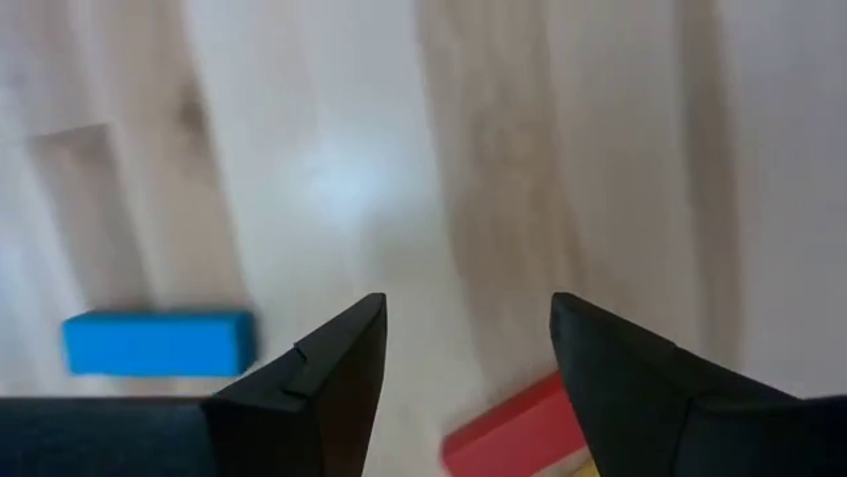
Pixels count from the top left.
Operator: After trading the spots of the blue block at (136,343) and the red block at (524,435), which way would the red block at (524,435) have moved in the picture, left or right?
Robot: left
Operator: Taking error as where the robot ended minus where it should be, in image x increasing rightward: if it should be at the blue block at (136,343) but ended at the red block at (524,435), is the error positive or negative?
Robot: positive
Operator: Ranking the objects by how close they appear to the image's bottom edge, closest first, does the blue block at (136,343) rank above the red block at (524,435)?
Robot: no
